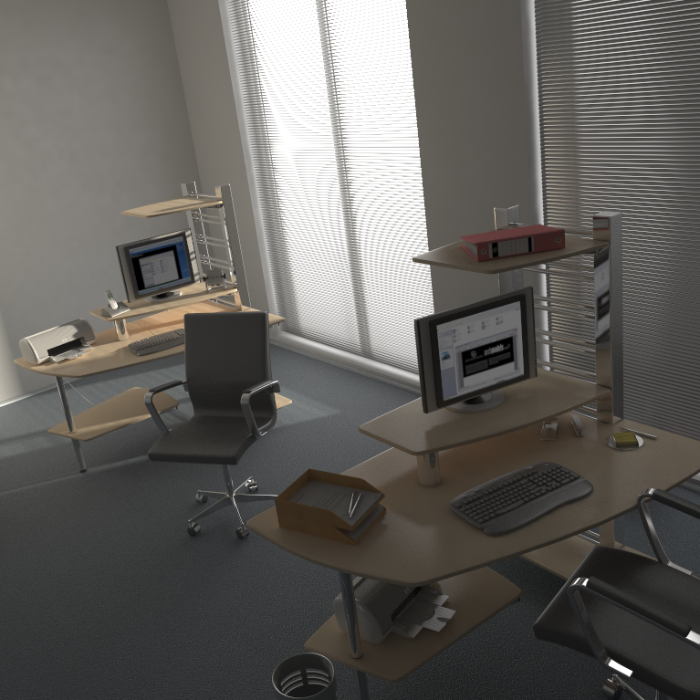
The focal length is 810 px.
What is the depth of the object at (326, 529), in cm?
283.7
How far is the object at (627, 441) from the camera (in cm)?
304.5
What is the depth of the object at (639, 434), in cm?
309.1
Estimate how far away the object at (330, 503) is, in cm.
281.8
